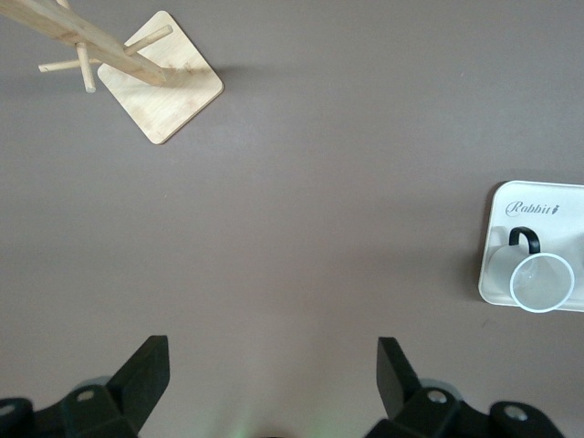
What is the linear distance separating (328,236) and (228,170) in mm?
213

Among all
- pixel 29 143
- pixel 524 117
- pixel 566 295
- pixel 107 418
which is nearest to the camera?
pixel 107 418

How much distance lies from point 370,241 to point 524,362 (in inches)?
14.68

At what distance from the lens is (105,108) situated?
0.61 metres

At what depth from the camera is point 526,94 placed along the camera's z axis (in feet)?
1.88

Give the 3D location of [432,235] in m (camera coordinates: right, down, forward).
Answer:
(0.242, 0.023, 0.623)

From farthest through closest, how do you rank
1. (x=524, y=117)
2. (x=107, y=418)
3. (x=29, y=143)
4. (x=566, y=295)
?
(x=29, y=143)
(x=524, y=117)
(x=566, y=295)
(x=107, y=418)

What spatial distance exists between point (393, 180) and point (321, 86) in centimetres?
20.0

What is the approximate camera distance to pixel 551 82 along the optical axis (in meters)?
0.57

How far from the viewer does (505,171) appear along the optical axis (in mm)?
597

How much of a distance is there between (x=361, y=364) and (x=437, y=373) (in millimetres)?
144

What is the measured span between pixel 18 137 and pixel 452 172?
770mm

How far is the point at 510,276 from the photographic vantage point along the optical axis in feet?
1.79

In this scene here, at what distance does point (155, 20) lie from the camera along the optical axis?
580 millimetres

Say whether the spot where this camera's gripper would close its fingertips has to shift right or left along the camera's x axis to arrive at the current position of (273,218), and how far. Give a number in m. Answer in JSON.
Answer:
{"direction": "left", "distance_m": 0.028}

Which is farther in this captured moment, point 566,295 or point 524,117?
point 524,117

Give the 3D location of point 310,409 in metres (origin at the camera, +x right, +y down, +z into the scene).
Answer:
(0.031, 0.367, 0.692)

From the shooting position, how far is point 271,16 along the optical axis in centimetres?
57.6

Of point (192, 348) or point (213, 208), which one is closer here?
point (213, 208)

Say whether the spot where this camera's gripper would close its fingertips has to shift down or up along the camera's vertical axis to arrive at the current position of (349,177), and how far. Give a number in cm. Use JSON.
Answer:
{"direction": "up", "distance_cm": 14.1}

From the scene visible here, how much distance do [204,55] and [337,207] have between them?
342 mm

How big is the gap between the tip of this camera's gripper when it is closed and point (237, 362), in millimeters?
569

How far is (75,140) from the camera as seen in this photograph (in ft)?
2.06

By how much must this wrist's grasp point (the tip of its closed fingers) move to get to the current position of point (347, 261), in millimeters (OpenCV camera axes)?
(104, 7, 474)

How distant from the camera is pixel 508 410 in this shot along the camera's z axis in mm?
96

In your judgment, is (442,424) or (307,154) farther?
(307,154)

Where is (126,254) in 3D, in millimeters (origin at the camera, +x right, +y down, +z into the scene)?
(-315, 59, 658)
